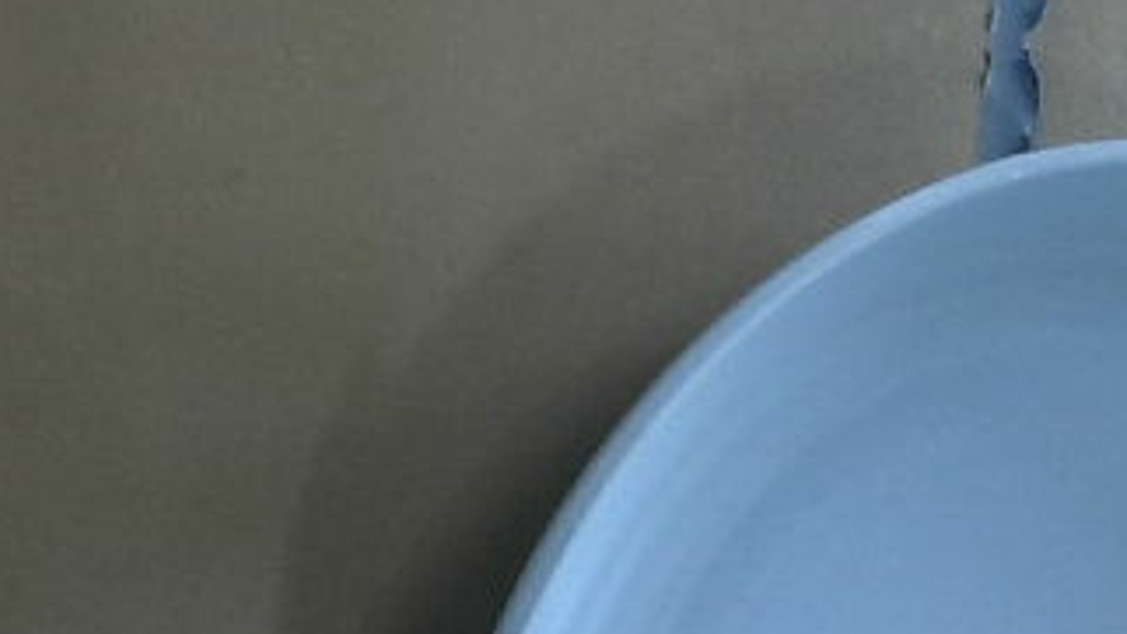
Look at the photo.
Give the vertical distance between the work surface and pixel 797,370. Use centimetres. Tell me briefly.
Its height is 1.6 cm.

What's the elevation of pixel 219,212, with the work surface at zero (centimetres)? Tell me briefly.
Its height is 0.0 cm.

